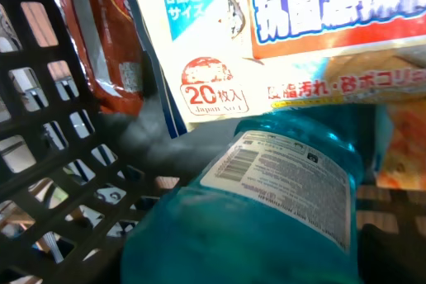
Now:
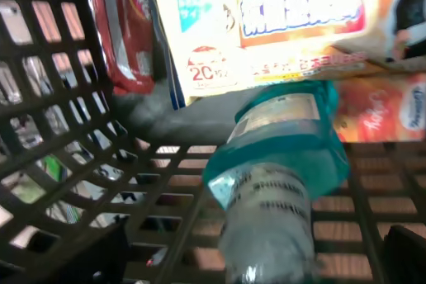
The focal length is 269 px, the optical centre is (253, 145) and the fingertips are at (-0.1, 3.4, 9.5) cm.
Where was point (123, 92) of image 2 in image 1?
[109, 111]
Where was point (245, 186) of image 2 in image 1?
out of view
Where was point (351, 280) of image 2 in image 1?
out of view
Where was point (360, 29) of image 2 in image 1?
out of view
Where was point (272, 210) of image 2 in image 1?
out of view
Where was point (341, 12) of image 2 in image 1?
[416, 1]
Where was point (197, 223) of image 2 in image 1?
out of view
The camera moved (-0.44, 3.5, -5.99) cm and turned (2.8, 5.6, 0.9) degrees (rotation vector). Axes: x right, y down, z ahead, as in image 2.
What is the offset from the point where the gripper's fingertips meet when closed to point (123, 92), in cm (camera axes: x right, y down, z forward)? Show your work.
In image 1: (109, 111)
Lens distortion: small
With the camera's turn undone = (109, 111) rotated by (-2.8, -5.6, -0.9) degrees = (74, 125)
Disparity in x = 74 - 123 = -49 px
Pixels from centre = 74 - 253 = -179 px
Depth = (focal length * move right - pixels from centre * move ahead) / disparity = (269 * (-0.44) - (-179) * (-5.99)) / (-49) = (-118.36 - 1072.21) / (-49) = -1190.57 / (-49) = 24.3 cm
Right of the camera = (x - centre x) * depth / focal length = (123 - 253) * 24.3 / 269 = -11.7 cm
Down from the camera = (y - centre y) * depth / focal length = (92 - 145) * 24.3 / 269 = -4.8 cm
From the fingertips = (right, down, depth) - fingertips = (-11.7, -4.8, 24.3) - (-0.1, 3.4, 9.5) = (-11.6, -8.2, 14.8) cm
Between the fingers? no
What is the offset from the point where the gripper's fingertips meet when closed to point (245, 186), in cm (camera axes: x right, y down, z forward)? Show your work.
In image 1: out of view, so can't triangulate
Depth by eye: about 9.9 cm
Right of the camera = (x - centre x) * depth / focal length = (245 - 253) * 9.9 / 269 = -0.3 cm
Down from the camera = (y - centre y) * depth / focal length = (186 - 145) * 9.9 / 269 = 1.5 cm
From the fingertips = (right, down, depth) - fingertips = (-0.3, 1.5, 9.9) - (-0.1, 3.4, 9.5) = (-0.2, -1.9, 0.4) cm
Between the fingers? maybe
